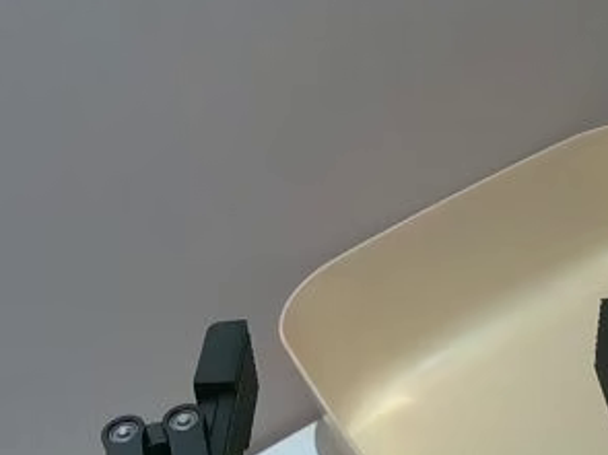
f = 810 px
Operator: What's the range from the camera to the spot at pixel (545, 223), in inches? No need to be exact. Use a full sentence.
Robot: From the lens, the spot at pixel (545, 223) is about 17 in away.
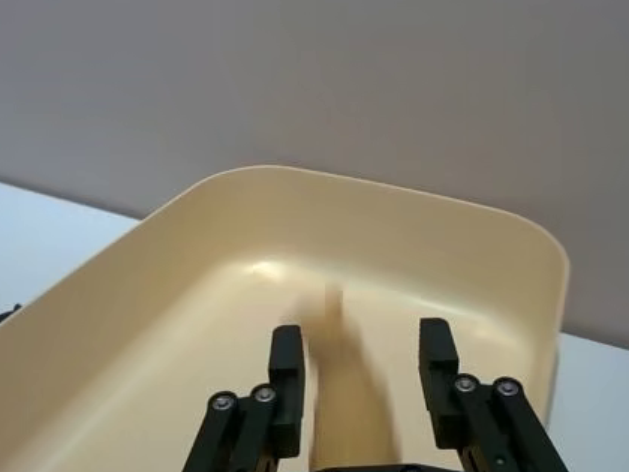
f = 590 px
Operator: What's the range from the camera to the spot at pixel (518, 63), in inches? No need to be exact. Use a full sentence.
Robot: From the lens, the spot at pixel (518, 63) is about 13 in away.
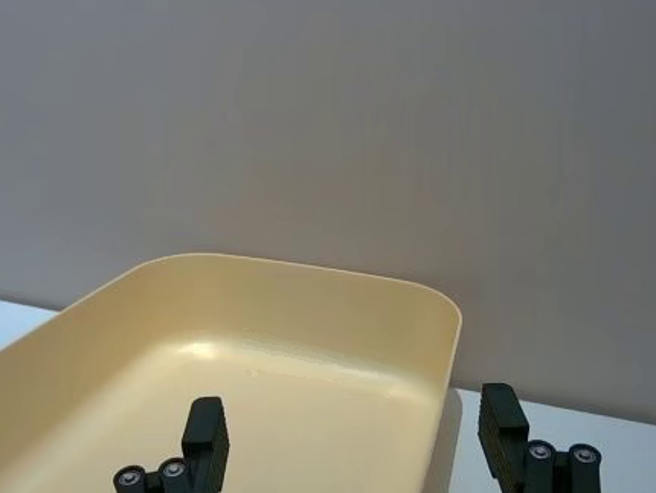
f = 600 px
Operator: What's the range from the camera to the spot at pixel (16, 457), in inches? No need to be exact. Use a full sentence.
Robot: From the lens, the spot at pixel (16, 457) is about 14 in away.
